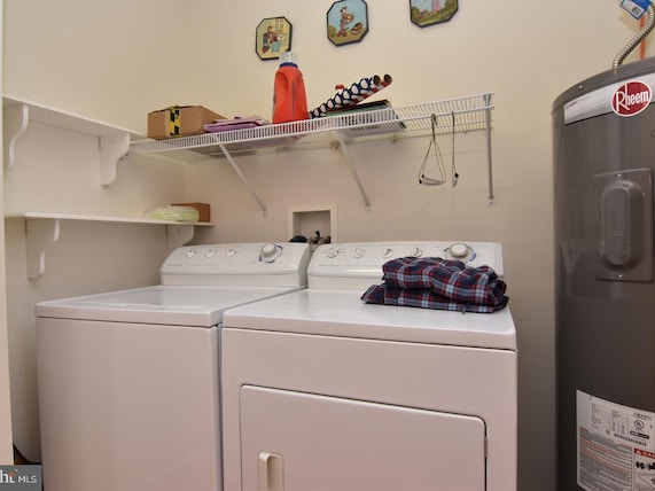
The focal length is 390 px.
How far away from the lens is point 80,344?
3.85 feet

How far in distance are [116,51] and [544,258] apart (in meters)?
2.03

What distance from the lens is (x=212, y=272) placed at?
67.1 inches

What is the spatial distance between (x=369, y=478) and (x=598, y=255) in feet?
2.65

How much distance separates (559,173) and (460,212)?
513 mm

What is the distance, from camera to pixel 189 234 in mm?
2050

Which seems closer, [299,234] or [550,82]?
[550,82]

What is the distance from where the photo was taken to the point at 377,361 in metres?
0.87

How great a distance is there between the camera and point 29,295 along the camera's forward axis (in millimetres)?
1404

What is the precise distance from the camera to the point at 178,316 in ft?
3.47

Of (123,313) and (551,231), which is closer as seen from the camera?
(123,313)

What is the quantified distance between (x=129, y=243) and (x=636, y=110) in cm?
194

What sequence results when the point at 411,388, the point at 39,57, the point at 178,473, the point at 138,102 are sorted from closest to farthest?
1. the point at 411,388
2. the point at 178,473
3. the point at 39,57
4. the point at 138,102

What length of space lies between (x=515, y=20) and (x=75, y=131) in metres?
1.83

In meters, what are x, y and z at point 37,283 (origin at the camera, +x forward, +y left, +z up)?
(1.43, 1.05, -0.14)

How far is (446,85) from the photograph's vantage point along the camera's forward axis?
1681 mm

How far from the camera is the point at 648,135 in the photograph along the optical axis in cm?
94

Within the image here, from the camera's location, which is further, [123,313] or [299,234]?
[299,234]

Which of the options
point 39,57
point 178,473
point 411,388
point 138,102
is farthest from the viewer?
point 138,102

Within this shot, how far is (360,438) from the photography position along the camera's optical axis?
2.90 ft

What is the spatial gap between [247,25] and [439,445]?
82.2 inches

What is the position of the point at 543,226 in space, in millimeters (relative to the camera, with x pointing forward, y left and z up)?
(1545, -851, 74)

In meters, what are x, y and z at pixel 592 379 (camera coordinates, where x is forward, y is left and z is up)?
(1.06, -0.72, -0.36)
